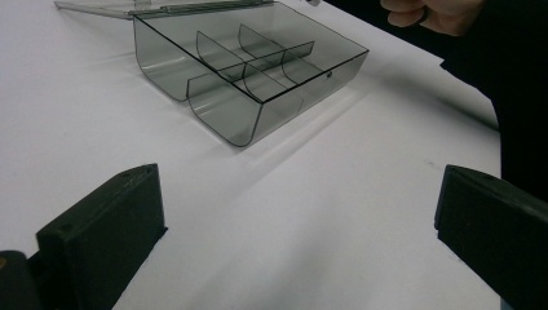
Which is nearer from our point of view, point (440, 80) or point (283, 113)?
point (283, 113)

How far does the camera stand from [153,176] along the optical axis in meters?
0.079

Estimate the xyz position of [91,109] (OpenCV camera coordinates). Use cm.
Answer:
(-12.2, -3.1, 18.6)

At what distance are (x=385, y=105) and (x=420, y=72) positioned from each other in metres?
0.162

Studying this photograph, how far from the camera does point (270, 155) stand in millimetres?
203

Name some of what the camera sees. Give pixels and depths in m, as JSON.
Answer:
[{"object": "box", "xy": [246, 71], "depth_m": 0.240}]

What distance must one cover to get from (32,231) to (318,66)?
289 mm

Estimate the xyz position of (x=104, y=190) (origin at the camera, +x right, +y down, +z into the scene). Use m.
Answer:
(-0.042, 0.009, 0.068)

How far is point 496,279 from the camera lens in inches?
2.50

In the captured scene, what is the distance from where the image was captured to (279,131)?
0.740ft

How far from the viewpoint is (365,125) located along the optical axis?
0.268m

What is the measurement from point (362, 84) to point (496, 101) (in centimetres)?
15.9

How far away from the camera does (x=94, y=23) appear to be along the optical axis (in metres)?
0.262

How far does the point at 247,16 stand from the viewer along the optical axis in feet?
0.956

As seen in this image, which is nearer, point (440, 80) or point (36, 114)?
point (36, 114)

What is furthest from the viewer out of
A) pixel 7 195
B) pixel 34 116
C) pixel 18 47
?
pixel 18 47

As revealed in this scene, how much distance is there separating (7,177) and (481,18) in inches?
16.00

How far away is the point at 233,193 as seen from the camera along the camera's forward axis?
171 millimetres
